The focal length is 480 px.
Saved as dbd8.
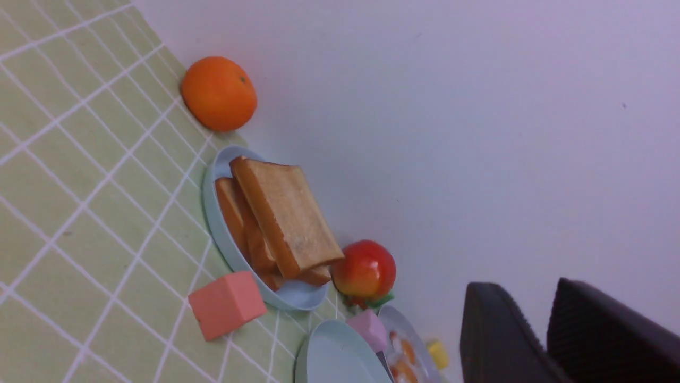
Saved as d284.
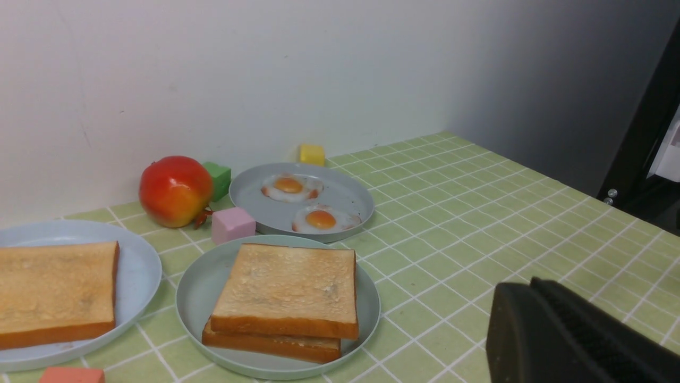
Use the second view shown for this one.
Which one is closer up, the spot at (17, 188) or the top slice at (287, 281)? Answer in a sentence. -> That's the top slice at (287, 281).
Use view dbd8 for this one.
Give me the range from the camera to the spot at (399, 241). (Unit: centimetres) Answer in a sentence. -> I'd estimate 65.5 cm.
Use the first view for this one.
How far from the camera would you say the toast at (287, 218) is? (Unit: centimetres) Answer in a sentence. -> The camera is 43.9 cm from the toast at (287, 218).
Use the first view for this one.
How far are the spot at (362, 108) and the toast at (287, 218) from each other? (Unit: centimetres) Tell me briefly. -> 19.0 cm or so.
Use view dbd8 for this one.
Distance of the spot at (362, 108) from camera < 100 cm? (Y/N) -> Y.
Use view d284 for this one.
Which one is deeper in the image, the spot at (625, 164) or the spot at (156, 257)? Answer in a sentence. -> I think the spot at (625, 164).
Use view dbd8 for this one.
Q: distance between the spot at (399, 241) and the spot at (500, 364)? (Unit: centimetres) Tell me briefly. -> About 57.2 cm, straight-line.
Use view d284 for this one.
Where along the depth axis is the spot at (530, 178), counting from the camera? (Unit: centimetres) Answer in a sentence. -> I'd say 84.4 cm.
